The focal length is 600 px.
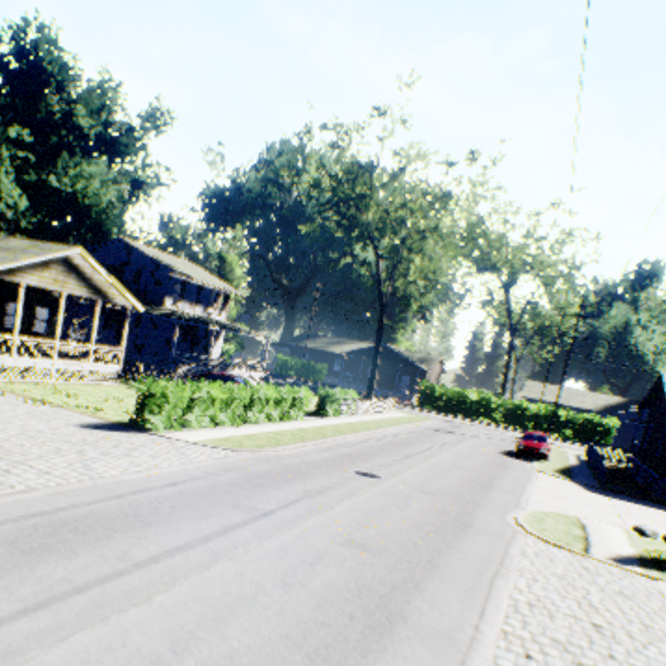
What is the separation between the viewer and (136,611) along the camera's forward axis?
24.8 ft

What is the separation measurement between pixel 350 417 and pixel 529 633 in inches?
1216

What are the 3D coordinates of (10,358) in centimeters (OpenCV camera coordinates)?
(-1478, 123, 2612)

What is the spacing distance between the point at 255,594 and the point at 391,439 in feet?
81.8

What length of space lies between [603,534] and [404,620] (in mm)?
12310

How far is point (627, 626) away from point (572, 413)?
55.7m

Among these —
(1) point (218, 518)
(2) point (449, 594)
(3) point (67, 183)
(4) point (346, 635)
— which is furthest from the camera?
(3) point (67, 183)

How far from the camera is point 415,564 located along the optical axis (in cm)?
1219

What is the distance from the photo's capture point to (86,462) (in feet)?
48.0

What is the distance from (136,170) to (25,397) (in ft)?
156

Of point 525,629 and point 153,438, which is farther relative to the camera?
point 153,438

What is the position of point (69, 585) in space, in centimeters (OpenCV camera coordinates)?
(-382, 366, 787)

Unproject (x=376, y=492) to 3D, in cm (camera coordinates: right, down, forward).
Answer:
(136, 517, 1862)

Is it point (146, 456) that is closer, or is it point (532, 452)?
point (146, 456)

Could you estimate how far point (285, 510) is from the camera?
14.3 meters

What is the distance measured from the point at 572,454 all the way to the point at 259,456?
3330cm

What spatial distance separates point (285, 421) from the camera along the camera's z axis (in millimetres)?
31222

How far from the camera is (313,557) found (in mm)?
11292

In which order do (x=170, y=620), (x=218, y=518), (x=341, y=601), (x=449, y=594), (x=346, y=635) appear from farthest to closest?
(x=218, y=518), (x=449, y=594), (x=341, y=601), (x=346, y=635), (x=170, y=620)

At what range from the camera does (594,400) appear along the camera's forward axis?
3090 inches

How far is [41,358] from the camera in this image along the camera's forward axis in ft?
97.9

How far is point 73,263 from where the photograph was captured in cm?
2922
